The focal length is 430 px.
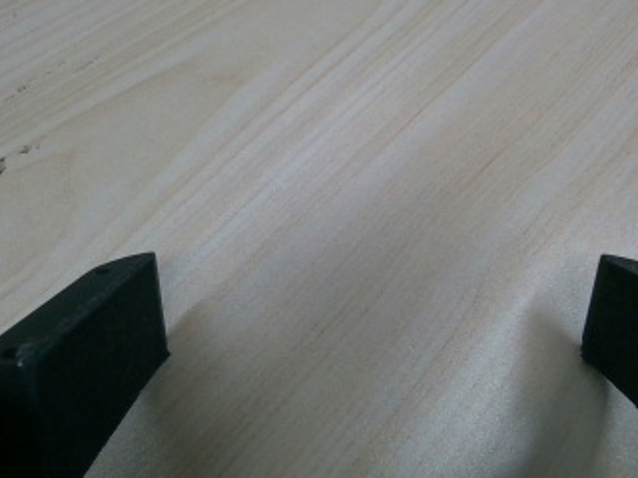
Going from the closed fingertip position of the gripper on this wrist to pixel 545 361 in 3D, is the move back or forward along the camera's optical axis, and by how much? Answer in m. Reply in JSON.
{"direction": "back", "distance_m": 0.018}

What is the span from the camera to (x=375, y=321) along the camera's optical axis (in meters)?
0.101

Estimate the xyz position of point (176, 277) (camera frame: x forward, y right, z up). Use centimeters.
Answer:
(10.8, -3.5, -1.0)

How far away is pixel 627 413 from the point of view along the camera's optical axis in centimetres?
9.0

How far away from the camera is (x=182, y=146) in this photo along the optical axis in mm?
126

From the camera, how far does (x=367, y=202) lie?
4.55 inches

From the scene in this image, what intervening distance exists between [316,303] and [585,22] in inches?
5.30

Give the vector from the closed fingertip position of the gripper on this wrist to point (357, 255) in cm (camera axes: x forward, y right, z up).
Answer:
(-0.4, -0.4, 0.3)

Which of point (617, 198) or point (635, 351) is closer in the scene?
point (635, 351)

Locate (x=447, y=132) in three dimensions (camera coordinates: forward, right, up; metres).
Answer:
(0.125, 0.038, 0.031)

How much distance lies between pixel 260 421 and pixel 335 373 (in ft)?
0.062

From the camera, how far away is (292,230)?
113mm

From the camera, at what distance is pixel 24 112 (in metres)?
0.134

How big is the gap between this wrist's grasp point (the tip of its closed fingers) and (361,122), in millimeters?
45

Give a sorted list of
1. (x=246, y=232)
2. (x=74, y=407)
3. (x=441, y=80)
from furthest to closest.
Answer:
(x=441, y=80) > (x=246, y=232) > (x=74, y=407)

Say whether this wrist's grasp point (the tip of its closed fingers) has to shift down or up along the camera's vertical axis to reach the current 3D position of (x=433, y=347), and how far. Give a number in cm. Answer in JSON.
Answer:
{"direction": "down", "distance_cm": 1.7}

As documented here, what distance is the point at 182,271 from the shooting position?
0.357 ft

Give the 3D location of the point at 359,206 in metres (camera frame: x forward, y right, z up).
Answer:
(0.115, 0.011, 0.009)

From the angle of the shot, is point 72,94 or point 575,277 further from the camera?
point 72,94

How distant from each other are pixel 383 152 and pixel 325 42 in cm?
4.8

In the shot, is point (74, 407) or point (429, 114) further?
point (429, 114)

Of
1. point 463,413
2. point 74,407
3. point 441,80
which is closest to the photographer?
point 74,407

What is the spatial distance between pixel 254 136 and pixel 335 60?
39 mm

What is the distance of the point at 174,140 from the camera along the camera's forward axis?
127mm

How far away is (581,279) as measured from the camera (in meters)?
0.104

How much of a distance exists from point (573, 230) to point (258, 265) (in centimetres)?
8.2

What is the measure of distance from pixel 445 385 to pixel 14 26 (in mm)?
178
